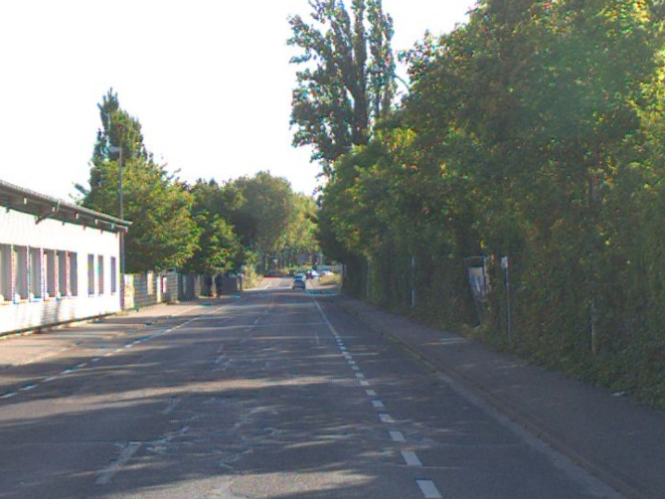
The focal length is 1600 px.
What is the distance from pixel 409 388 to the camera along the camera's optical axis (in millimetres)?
21768

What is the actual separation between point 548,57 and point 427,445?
9964mm

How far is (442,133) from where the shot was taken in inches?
1383

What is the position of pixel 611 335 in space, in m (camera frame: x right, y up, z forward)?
(3.98, -1.17, 22.89)

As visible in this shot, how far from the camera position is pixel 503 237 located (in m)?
35.6

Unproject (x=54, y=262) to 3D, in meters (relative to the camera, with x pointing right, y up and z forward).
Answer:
(-8.69, -0.39, 50.03)

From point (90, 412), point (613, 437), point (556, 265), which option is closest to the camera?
point (613, 437)

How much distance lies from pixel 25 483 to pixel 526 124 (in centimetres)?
1285

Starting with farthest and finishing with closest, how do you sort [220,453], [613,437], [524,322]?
[524,322]
[613,437]
[220,453]

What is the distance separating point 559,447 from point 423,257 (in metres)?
38.4

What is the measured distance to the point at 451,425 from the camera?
53.4 ft

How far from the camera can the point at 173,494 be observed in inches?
441

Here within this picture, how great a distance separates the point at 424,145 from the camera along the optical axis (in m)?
34.7

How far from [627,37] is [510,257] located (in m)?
10.9

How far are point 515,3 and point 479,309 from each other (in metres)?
21.1

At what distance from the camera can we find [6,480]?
11952 mm

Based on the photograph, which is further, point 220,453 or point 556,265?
point 556,265

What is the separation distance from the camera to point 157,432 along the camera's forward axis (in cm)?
1549

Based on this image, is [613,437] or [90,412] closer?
[613,437]

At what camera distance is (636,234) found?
21.5 metres

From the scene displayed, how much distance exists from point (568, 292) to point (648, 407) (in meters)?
8.30

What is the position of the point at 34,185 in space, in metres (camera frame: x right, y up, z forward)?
(-8.04, 1.65, 43.30)
